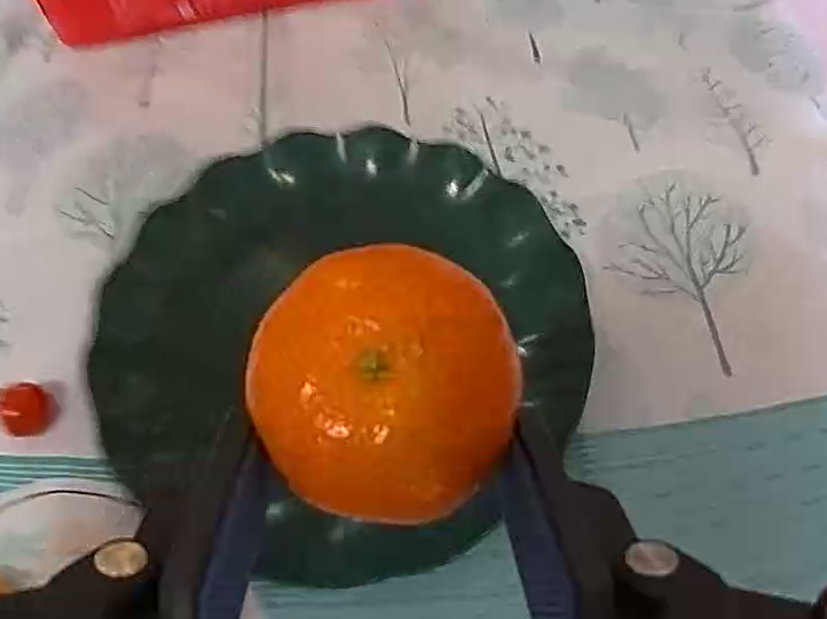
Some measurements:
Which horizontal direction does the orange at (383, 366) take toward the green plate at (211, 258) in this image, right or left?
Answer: left
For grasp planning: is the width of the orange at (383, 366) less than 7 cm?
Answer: yes
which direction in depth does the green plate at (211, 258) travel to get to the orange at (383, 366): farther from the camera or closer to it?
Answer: closer
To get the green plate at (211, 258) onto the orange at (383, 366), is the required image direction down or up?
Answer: down
